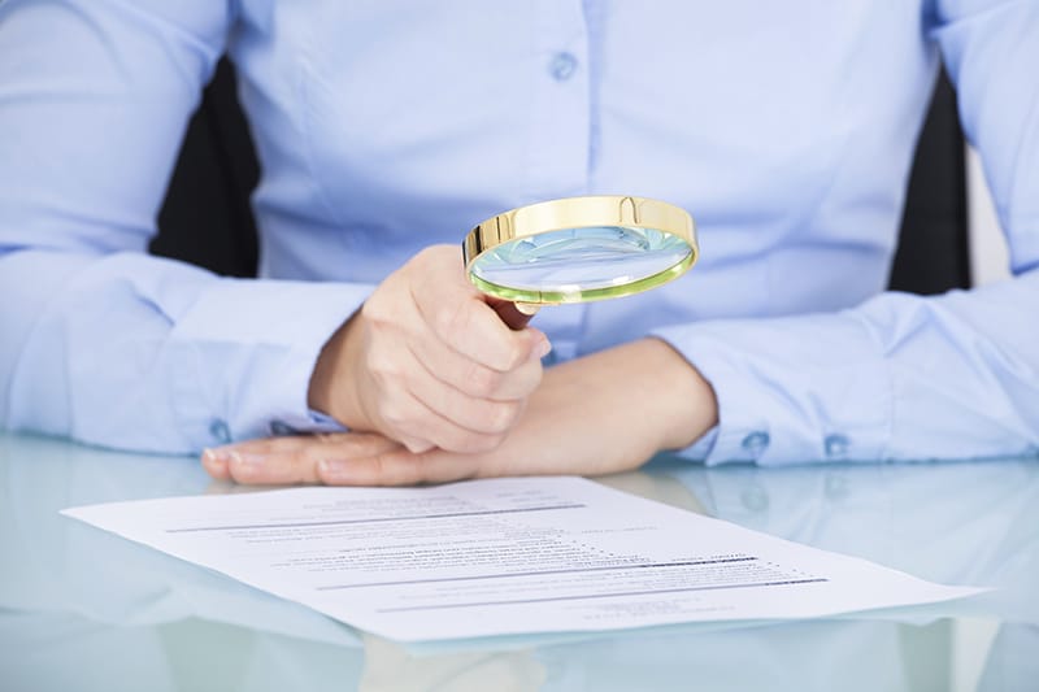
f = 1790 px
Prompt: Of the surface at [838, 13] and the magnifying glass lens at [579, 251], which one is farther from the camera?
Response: surface at [838, 13]

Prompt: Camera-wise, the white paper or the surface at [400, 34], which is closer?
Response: white paper

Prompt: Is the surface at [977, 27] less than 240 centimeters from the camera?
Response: Yes.

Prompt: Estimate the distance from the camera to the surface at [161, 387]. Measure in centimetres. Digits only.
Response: 87.9

